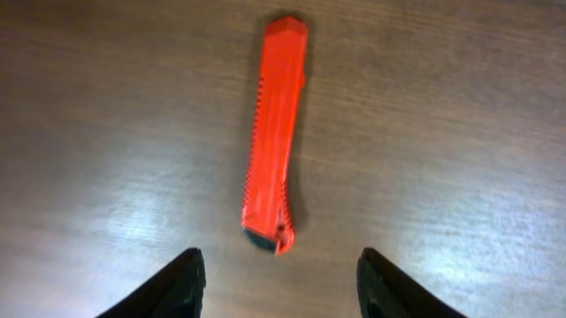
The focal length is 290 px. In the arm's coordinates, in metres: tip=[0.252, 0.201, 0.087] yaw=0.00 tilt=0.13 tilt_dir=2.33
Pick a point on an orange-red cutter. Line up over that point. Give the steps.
Orange-red cutter: pixel (275, 132)
Going straight down, the gripper lands at: (296, 158)
Error right in the picture ≈ -0.012 m
Error up in the picture ≈ 0.020 m
Picture right, in the arm's axes = (cos(yaw), sin(yaw)) = (cos(0.00), sin(0.00)) = (1.000, 0.000)
Picture up, in the arm's axes = (-sin(yaw), cos(yaw)) = (0.000, 1.000)
Move = error right × picture right + error up × picture up = -0.012 × (1.000, 0.000) + 0.020 × (0.000, 1.000) = (-0.012, 0.020) m
Goal = tip + move = (0.252, 0.201) + (-0.012, 0.020) = (0.240, 0.221) m
Distance to move = √((-0.012)² + 0.020²) = 0.023 m
Lined up to begin with (within 0.02 m)? 0.023 ≥ 0.02, so no
